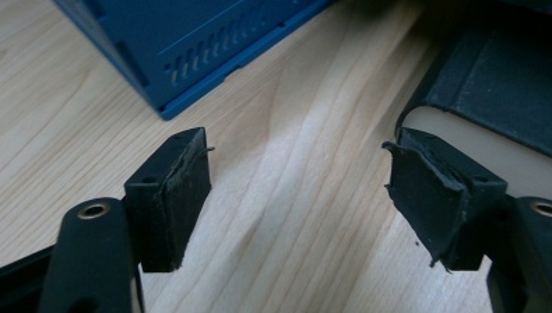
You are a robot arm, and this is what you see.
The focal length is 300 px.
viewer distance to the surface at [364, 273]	11.3 cm
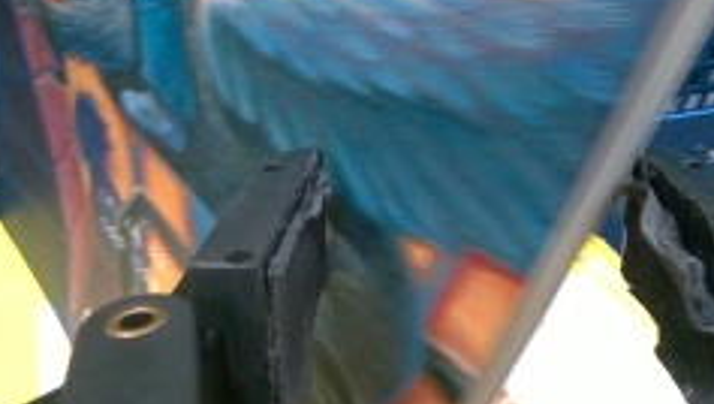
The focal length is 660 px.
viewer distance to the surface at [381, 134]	10.9 cm
